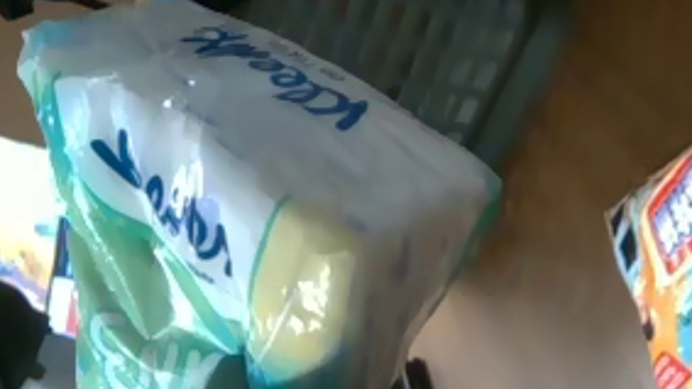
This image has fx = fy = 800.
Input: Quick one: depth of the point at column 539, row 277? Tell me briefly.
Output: 61.9 cm or so.
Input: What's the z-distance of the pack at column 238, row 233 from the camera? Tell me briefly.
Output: Estimated at 8.4 cm.
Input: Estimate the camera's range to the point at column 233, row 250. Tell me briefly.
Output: The point at column 233, row 250 sits about 8.5 cm away.
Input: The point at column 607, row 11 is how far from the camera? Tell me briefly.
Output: I'd say 60.9 cm.
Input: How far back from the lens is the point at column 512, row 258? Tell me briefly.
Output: Close to 66.9 cm.
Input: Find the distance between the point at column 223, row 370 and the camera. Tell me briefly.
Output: Looks like 9.0 cm.
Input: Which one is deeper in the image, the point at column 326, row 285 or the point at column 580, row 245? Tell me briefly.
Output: The point at column 580, row 245.
